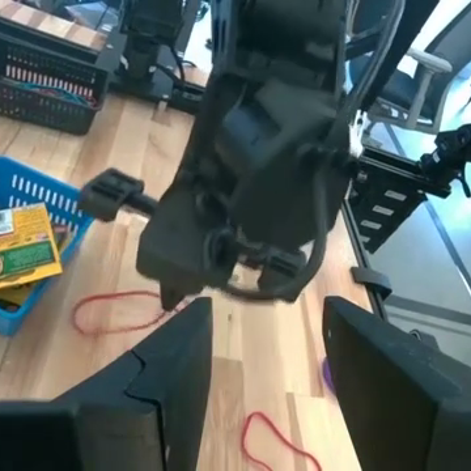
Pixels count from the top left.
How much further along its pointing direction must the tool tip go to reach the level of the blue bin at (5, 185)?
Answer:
310mm.
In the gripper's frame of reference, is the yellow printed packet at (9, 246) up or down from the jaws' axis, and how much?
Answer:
67mm down.
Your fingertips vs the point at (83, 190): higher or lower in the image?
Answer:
Lower.
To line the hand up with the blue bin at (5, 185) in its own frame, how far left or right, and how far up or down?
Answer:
236mm left / 36mm down.
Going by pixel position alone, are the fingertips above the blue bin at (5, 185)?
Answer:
No.
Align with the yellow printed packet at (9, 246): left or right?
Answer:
Left.
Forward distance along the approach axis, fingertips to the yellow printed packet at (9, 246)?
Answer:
224mm.
